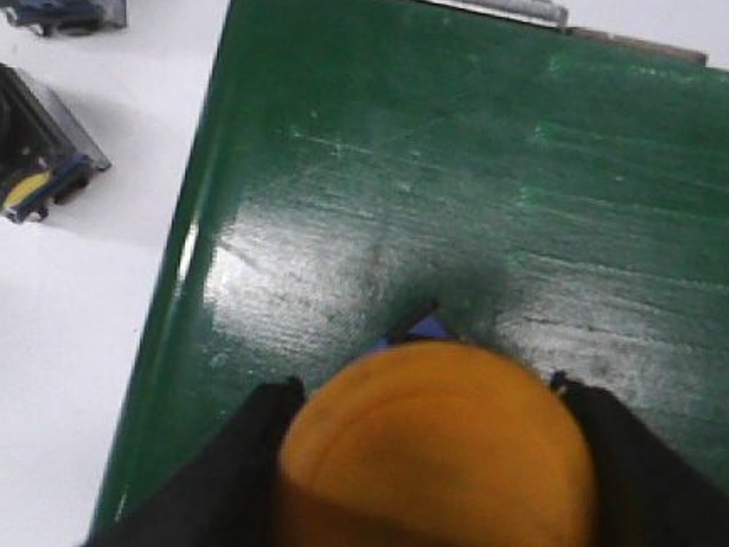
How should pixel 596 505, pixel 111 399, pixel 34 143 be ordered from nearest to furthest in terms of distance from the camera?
pixel 596 505 → pixel 34 143 → pixel 111 399

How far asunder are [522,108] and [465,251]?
0.114ft

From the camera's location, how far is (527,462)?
98 mm

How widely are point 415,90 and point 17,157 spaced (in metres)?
0.109

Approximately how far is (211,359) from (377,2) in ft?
0.290

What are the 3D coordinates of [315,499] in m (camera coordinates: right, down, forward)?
(-0.006, 0.027, 0.100)

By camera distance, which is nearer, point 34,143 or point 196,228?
point 196,228

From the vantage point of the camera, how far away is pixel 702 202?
176 mm

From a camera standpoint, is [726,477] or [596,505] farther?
[726,477]

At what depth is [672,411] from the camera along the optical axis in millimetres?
175

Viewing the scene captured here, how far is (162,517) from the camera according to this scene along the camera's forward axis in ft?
0.279

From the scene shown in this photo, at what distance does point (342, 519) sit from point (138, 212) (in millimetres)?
183

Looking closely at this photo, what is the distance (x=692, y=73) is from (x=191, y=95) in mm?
153

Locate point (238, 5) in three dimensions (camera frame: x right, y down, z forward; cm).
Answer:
(-2.9, -6.2, 19.3)

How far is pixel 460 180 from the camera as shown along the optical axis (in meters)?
0.183

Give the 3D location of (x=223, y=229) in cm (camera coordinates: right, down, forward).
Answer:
(-3.2, -1.0, 18.9)

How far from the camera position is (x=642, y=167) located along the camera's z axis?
7.02 inches

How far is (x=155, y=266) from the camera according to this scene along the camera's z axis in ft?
0.857

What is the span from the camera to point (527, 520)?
9.7cm

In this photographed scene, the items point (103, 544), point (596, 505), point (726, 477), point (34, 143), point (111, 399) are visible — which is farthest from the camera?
point (111, 399)

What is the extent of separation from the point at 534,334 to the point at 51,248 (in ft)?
0.525

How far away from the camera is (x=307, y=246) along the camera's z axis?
0.610 feet

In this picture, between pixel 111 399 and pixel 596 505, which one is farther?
pixel 111 399
